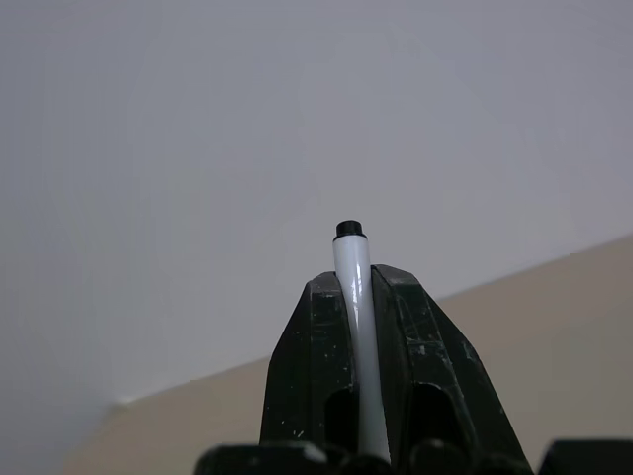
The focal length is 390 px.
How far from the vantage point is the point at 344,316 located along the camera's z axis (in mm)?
73

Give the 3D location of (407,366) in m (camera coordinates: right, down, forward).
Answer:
(0.014, 0.020, 0.062)

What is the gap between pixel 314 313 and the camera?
0.073 meters

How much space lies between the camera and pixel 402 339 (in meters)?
0.066

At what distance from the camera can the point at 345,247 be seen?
0.316ft

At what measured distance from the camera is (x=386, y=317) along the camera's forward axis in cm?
7.7

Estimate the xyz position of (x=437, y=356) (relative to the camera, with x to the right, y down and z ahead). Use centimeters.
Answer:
(1.9, 1.9, 6.2)

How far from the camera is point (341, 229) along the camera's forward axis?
104 mm

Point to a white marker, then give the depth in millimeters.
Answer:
[353, 297], 88 millimeters

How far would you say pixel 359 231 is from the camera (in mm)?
103

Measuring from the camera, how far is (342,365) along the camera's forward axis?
62mm
